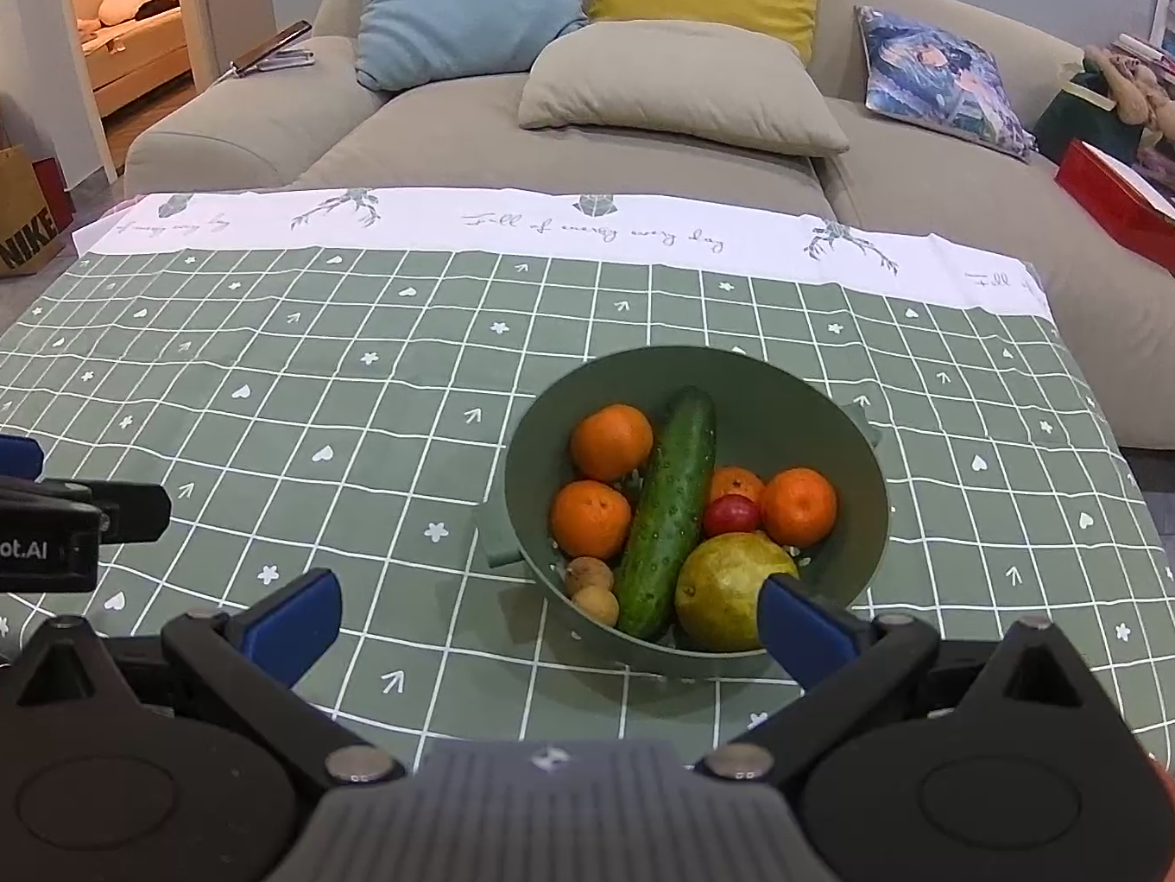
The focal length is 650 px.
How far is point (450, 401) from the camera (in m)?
0.458
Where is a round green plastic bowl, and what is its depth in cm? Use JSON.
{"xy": [862, 445], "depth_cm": 32.1}
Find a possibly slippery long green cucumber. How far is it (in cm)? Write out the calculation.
Pixel: (668, 515)
Edges: (637, 504), (702, 523)
Span in the image = √((702 − 637)² + (523 − 504)²) = 68 px
True span ≈ 3.6 cm
Distance from the camera = focal length × true span ÷ span in the image = 650 × 3.6 ÷ 68 = 34.4 cm
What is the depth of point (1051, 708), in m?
0.054
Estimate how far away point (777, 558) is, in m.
0.295
